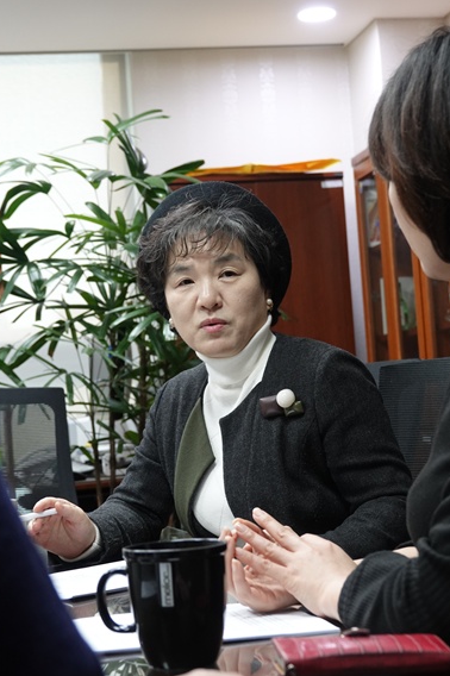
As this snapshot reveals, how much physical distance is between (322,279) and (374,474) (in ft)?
14.0

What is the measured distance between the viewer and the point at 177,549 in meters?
0.95

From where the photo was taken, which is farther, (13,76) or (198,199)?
(13,76)

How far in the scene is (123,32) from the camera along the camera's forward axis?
18.6 feet

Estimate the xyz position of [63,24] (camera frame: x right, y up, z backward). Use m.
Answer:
(-0.82, 1.60, -5.45)

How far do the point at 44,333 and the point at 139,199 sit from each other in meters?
1.94

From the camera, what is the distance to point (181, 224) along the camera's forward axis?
193cm

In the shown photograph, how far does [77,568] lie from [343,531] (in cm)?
44

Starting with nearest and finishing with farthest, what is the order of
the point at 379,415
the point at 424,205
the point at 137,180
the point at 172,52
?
1. the point at 424,205
2. the point at 379,415
3. the point at 137,180
4. the point at 172,52

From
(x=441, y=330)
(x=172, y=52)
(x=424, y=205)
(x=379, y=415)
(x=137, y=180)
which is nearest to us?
(x=424, y=205)

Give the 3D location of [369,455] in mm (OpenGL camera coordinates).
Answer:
(223, -181, -1645)

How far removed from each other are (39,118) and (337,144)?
1726 mm

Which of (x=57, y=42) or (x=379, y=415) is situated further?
(x=57, y=42)

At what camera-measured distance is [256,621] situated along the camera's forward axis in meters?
1.12

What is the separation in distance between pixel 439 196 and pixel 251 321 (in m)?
0.81

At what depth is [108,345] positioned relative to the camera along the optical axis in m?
4.08

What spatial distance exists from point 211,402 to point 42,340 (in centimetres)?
216

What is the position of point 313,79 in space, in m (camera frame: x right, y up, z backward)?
(0.52, 1.52, -6.25)

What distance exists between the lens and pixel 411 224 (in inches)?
45.8

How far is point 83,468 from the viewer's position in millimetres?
4600

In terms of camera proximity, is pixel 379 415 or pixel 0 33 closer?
pixel 379 415

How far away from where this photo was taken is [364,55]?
19.6ft

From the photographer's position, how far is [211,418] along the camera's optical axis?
188cm
